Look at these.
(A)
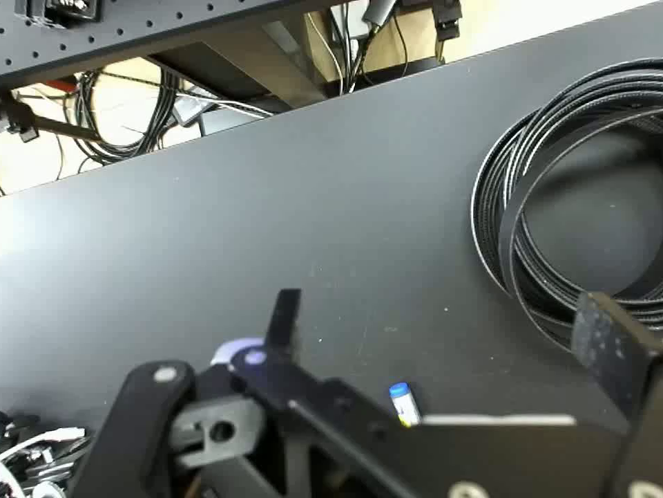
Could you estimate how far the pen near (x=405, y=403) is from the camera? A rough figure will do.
0.45 metres
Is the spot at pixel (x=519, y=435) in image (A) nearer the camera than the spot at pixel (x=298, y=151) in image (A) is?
Yes
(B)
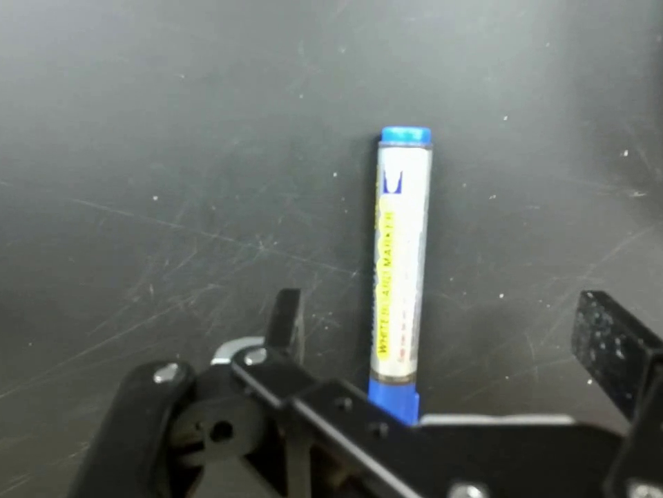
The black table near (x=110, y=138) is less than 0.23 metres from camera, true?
Yes
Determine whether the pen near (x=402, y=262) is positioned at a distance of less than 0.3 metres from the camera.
Yes
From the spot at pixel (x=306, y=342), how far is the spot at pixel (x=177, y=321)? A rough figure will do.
0.05 metres
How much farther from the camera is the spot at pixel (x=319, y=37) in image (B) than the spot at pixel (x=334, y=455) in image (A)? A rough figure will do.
0.09 metres
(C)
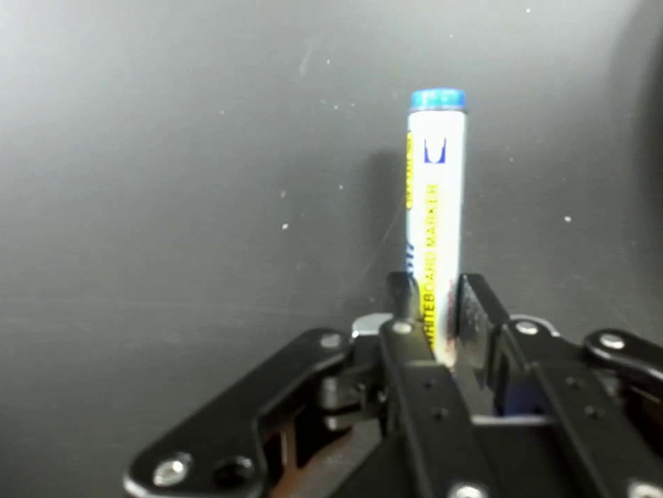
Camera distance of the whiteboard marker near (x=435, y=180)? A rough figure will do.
0.16 metres
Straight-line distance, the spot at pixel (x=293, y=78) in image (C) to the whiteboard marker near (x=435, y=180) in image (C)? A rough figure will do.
0.08 metres
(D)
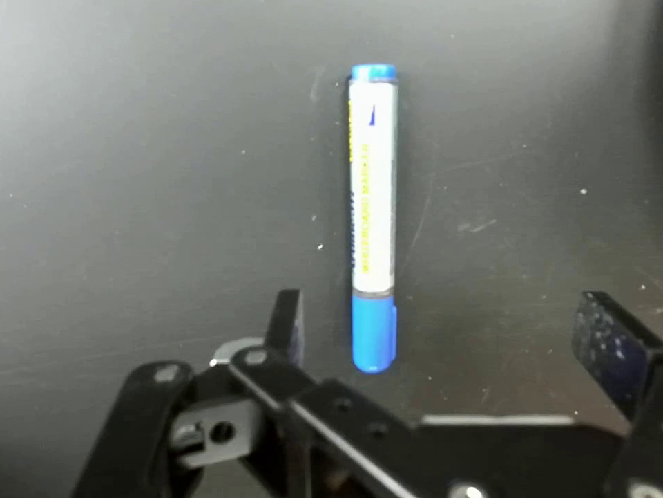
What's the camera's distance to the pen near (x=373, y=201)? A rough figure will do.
0.20 metres
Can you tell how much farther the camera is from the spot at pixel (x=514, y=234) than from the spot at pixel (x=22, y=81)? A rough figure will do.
0.03 metres
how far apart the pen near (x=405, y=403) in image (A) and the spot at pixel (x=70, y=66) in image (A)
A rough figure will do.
0.48 metres
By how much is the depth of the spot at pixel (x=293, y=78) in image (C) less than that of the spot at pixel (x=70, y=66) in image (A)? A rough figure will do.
0.34 metres
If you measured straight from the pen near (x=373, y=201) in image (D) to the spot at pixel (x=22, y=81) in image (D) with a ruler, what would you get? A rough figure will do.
0.14 metres
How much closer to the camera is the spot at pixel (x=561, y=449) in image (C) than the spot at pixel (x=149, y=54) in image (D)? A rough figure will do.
0.11 metres
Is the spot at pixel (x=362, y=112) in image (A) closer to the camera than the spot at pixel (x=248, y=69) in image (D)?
No
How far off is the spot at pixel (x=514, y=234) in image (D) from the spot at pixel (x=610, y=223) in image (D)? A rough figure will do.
0.05 metres
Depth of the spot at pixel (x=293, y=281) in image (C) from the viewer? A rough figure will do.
0.22 metres
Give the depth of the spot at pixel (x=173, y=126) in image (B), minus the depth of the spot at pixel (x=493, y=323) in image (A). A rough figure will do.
-0.27 metres
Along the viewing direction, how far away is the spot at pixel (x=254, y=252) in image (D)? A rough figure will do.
0.22 metres
